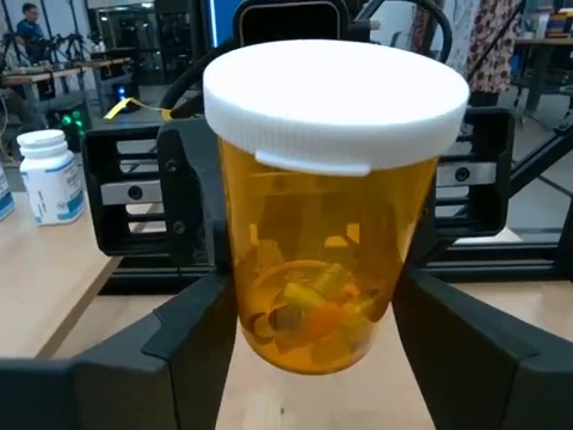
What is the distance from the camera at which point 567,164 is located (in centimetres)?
333.2

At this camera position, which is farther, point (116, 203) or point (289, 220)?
point (116, 203)

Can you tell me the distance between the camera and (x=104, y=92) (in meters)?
4.873

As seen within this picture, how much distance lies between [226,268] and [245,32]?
115mm

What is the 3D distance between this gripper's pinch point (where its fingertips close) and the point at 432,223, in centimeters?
7.5

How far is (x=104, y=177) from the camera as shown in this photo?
0.167 m

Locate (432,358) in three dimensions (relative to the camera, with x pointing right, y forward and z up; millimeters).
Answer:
(31, 82, -31)

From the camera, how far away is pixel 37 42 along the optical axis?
13.920 feet

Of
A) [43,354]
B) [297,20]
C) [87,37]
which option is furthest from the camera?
[87,37]

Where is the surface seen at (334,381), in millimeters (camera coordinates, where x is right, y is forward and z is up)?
(47, 374, -162)

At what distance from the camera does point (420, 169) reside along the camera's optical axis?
0.065 meters

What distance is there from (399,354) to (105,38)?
18.095 feet

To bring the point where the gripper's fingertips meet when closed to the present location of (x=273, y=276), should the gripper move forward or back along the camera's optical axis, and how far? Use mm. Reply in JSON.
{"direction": "back", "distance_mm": 30}

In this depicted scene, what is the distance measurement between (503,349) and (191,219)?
0.121 m

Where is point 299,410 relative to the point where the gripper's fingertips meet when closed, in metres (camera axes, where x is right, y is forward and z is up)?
(0.004, 0.236, -0.156)

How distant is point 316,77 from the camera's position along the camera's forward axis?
68mm

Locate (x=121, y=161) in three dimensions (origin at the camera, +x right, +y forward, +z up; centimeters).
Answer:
(-7.4, 17.2, 2.4)

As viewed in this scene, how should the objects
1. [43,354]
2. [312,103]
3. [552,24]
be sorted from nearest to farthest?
[312,103], [43,354], [552,24]

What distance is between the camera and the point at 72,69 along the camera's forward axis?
14.307 feet

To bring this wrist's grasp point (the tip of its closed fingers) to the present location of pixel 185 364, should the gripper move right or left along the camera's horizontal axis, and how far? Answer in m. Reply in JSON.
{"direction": "left", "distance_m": 0.025}

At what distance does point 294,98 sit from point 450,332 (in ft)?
0.174

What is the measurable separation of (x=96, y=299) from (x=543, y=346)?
53.4cm

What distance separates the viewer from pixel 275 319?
88 mm

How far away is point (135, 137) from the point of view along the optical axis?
0.541 feet

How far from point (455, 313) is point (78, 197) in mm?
389

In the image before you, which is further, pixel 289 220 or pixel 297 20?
pixel 297 20

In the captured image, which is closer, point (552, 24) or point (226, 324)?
point (226, 324)
